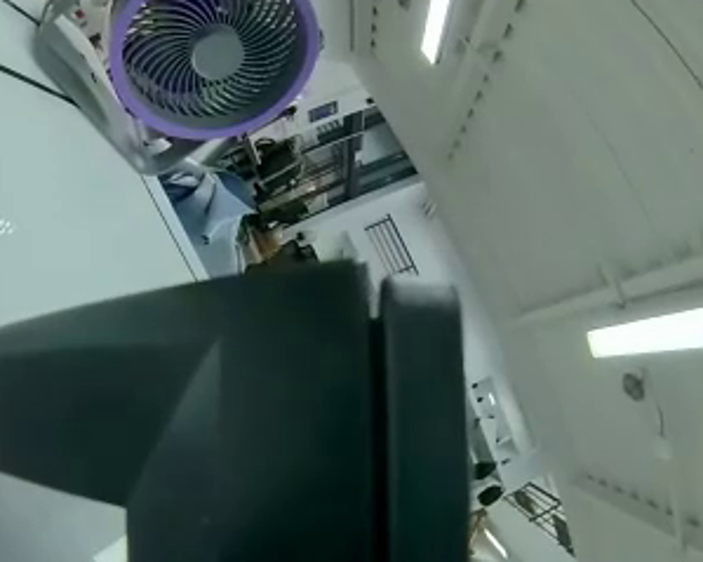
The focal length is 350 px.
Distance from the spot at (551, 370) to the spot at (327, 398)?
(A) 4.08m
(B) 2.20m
A
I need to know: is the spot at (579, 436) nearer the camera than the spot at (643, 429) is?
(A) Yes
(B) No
B
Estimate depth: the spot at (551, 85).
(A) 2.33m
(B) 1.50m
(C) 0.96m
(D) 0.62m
A
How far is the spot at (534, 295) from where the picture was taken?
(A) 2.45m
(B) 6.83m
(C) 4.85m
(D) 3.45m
D
